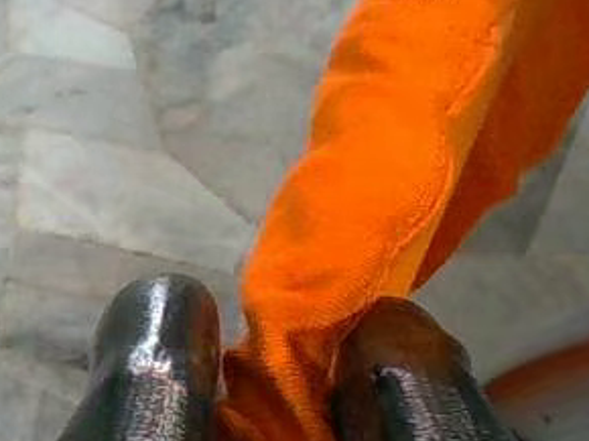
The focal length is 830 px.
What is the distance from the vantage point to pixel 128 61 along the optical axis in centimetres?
108.9

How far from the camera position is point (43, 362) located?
0.833 meters

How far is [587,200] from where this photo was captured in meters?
1.132

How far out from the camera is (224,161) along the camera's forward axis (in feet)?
3.411

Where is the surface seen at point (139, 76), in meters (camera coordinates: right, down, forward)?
(-0.206, -0.190, 1.081)

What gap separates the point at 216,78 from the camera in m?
1.113

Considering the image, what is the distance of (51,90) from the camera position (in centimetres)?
103.1

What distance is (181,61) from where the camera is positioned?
111.3 centimetres

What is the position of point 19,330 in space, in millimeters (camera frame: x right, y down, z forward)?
(-294, 117, 845)

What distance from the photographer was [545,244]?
3.549 ft

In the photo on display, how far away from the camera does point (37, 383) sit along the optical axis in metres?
0.819
